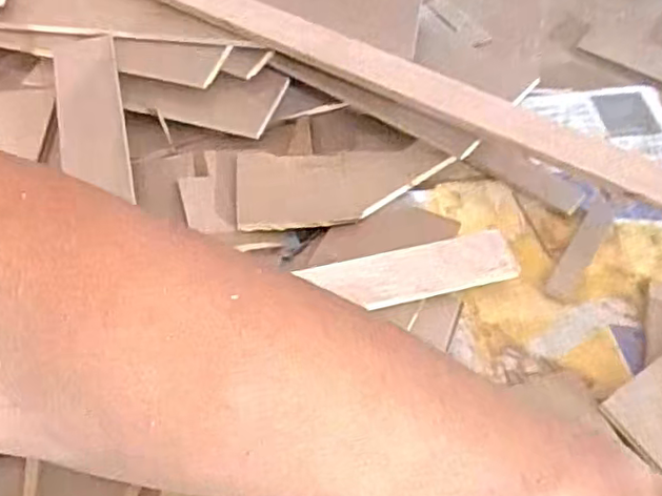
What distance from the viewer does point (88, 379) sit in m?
0.18

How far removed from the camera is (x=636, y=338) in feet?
2.29

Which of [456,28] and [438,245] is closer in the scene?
[438,245]

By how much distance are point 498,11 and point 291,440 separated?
99.5 centimetres

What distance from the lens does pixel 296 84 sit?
89.9cm

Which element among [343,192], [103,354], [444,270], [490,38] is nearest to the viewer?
[103,354]

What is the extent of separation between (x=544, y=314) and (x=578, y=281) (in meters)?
0.07

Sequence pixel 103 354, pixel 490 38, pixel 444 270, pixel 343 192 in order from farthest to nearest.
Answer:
pixel 490 38 > pixel 343 192 > pixel 444 270 > pixel 103 354

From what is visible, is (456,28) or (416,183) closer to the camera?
(416,183)

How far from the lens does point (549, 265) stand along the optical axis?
29.94 inches

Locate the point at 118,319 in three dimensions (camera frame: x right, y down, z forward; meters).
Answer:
(-0.057, 0.019, 0.182)

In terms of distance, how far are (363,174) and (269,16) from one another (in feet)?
0.84

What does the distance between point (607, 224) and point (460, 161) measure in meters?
0.19

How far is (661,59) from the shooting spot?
1035 mm

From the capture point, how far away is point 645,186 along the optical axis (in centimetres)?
69.8

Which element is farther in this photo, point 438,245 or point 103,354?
point 438,245

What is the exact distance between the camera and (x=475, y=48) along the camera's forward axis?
1020 millimetres

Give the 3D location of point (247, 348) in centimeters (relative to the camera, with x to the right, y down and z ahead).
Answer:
(-2.4, 2.9, 19.4)

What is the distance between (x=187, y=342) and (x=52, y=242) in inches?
1.74

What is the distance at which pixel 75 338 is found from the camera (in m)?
0.18

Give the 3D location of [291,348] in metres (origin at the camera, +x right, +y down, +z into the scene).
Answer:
(-0.012, 0.030, 0.203)

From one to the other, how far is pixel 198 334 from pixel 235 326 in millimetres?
11

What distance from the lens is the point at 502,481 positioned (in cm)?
22.3
